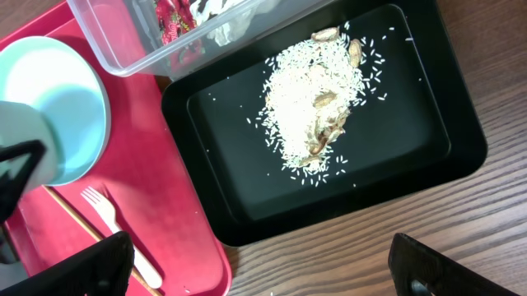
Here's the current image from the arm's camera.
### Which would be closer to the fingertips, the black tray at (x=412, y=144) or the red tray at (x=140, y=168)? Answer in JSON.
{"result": "black tray"}

